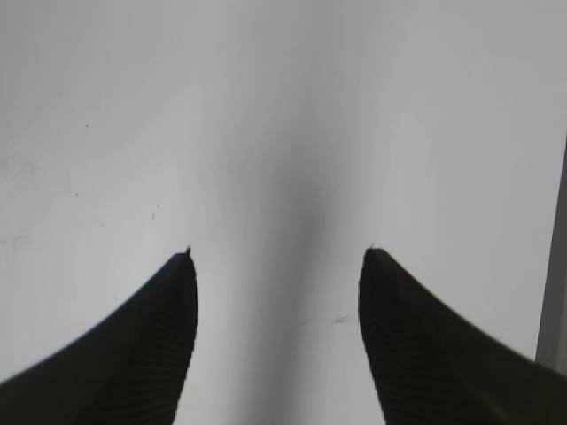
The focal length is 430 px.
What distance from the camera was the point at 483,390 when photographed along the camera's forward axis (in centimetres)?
6.2

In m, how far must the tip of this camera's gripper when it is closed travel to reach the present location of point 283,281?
0.237

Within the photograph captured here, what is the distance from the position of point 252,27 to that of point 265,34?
0.037ft

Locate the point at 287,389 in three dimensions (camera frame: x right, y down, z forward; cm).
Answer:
(0.2, 15.6, 35.5)

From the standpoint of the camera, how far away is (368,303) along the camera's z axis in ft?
0.368

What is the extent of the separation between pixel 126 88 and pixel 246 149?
103mm

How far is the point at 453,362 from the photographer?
0.232ft

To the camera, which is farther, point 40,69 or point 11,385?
point 40,69

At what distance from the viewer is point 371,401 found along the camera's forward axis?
36.3cm

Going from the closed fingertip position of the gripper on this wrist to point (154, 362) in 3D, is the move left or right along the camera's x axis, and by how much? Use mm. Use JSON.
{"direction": "left", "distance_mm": 23}

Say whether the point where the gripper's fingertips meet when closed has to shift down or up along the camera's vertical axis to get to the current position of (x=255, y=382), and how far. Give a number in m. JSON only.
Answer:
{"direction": "down", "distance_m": 0.125}

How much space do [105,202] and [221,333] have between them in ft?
0.451

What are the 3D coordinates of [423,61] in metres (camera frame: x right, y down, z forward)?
(0.115, -0.113, 0.367)

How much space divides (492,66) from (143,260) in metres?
0.331

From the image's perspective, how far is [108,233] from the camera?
338 mm

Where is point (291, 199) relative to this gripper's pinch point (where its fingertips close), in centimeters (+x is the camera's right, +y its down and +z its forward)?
(0.6, -2.3, 23.3)

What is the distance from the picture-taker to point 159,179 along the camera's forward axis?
34.2 cm

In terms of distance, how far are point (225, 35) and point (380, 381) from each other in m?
0.305

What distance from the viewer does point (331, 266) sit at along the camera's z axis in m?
0.359

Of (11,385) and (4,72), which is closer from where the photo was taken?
(11,385)

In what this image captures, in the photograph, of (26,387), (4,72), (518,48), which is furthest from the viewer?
(518,48)

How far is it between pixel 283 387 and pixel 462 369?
314 millimetres

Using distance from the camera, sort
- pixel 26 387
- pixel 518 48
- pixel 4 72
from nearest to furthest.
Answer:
pixel 26 387
pixel 4 72
pixel 518 48

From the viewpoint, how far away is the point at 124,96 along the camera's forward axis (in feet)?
1.109

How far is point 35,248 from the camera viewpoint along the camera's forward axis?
33.2 centimetres

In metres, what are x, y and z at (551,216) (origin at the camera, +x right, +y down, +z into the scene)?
(0.232, 0.018, 0.382)

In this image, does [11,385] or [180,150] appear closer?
[11,385]
